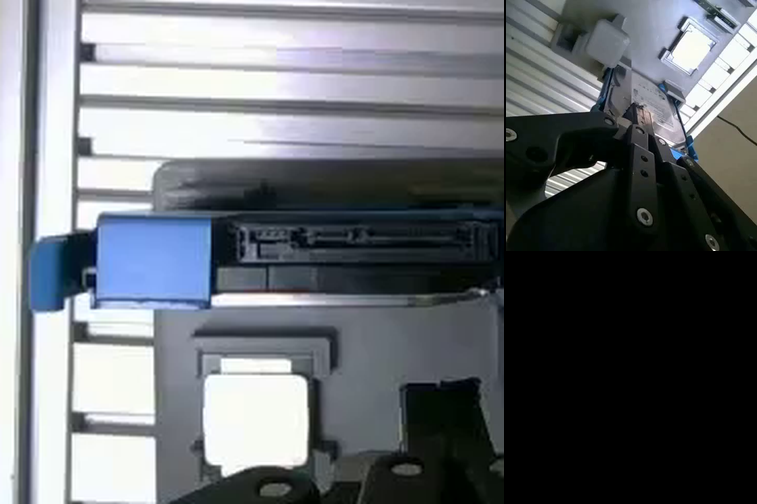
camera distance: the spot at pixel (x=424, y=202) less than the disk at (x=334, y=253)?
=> no
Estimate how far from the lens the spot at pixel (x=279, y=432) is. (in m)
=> 0.332
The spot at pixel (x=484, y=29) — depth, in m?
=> 0.318
